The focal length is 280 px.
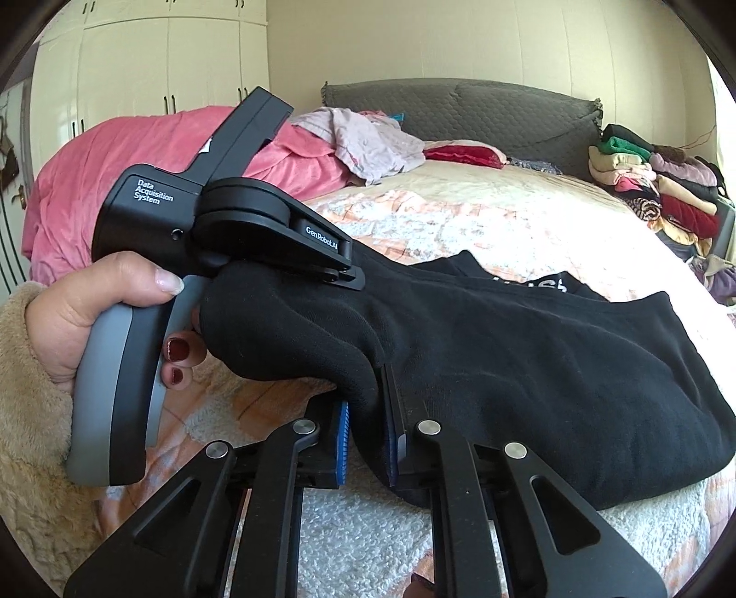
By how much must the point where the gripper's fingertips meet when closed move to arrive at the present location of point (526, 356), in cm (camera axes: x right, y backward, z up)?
(10.6, -3.4, 0.0)

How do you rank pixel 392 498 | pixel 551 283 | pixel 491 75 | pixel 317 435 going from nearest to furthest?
pixel 317 435
pixel 392 498
pixel 551 283
pixel 491 75

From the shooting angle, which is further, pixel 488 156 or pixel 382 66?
pixel 382 66

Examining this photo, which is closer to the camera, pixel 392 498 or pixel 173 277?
pixel 173 277

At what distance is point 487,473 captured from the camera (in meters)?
0.061

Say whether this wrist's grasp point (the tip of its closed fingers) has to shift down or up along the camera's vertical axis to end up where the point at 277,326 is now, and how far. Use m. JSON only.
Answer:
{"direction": "up", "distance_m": 0.028}

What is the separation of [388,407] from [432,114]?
6.924 feet

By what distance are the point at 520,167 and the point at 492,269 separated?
4.813ft

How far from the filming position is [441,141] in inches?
59.90

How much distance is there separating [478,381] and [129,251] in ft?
0.593

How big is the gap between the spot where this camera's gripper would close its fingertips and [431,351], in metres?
0.061

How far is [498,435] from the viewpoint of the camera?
119mm

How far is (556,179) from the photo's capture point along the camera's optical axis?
108.7 centimetres

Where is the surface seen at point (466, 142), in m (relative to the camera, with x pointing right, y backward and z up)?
(0.582, -1.377, 0.921)

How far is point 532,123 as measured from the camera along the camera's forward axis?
135.4 cm

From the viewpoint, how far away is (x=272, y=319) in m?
0.095

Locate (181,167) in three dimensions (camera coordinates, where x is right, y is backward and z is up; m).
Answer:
(-0.370, -0.432, 0.270)

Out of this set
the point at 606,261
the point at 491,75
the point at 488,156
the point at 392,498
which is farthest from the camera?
the point at 491,75

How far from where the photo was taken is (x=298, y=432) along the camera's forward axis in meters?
0.073

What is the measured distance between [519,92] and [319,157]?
170.3 centimetres

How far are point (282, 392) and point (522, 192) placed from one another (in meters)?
0.897

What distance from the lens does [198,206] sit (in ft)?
0.279

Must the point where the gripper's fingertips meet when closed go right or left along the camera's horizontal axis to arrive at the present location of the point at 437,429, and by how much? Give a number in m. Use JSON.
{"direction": "right", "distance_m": 0.019}

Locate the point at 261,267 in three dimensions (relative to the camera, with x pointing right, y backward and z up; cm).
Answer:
(-4.3, -11.2, 1.4)

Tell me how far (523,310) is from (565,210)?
2.097 ft

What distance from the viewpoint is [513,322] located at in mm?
190
